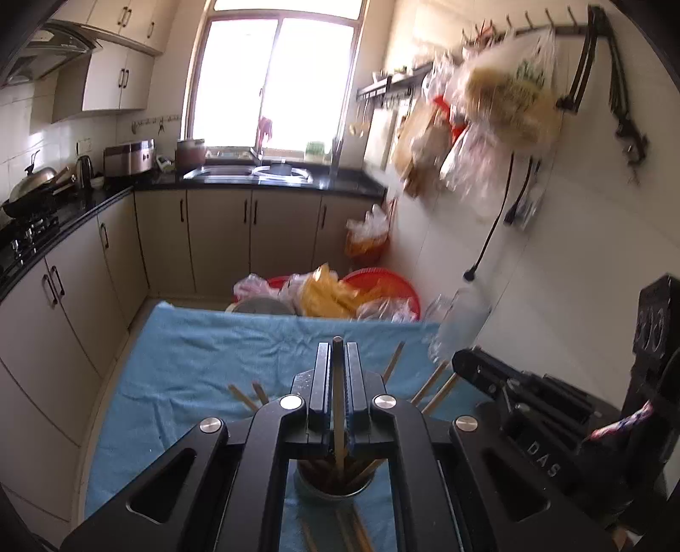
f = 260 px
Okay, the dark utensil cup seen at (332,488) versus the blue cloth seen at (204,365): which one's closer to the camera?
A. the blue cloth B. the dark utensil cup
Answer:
B
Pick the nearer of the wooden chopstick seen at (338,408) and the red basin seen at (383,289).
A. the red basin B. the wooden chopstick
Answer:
B
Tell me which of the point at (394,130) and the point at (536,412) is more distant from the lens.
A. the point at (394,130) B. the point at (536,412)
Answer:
A
